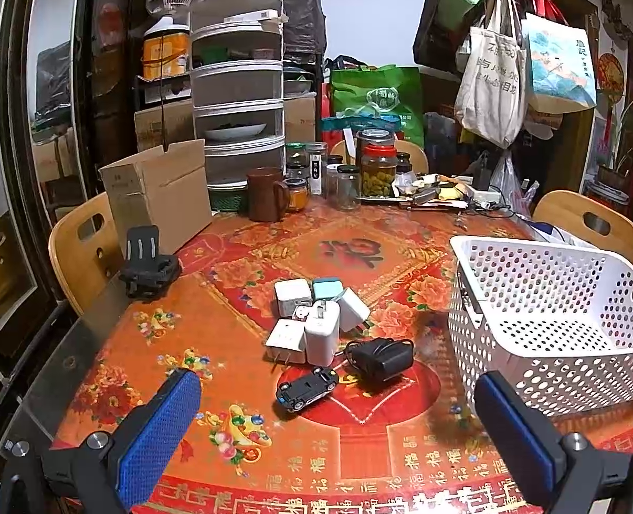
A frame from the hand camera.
Any toy car in view? True or false?
True
Say the depth of the brown mug.
82.6 centimetres
Locate a white basket and estimate the distance from the camera (centimeters).
x=556, y=325, 42.2 centimetres
the black adapter further than 10 centimetres from cam
True or false?
True
